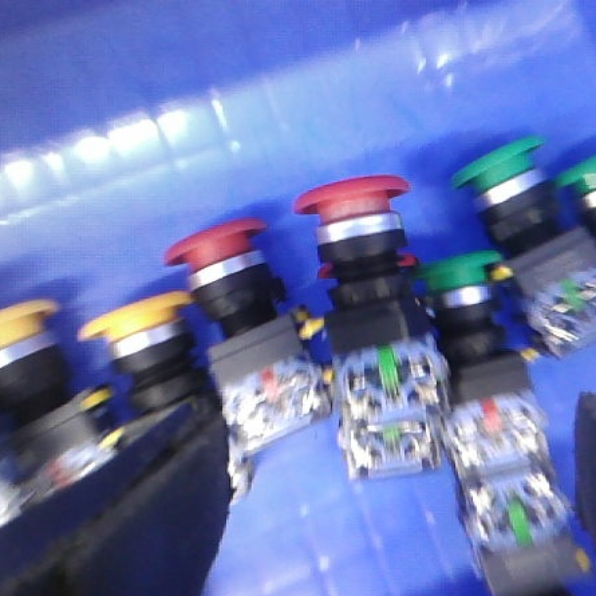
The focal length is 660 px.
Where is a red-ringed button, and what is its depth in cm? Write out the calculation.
Position in the image: (220, 241)
Edges: (165, 263), (267, 225)
Apparent size = sqrt((267 - 165)^2 + (263 - 225)^2) = 109 px
Actual size: about 3.7 cm
Distance from the camera = focal length * actual size / apparent size = 660 * 3.7 / 109 = 22.4 cm
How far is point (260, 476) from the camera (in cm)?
24.9
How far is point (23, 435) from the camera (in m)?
0.21
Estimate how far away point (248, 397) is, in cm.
22.4
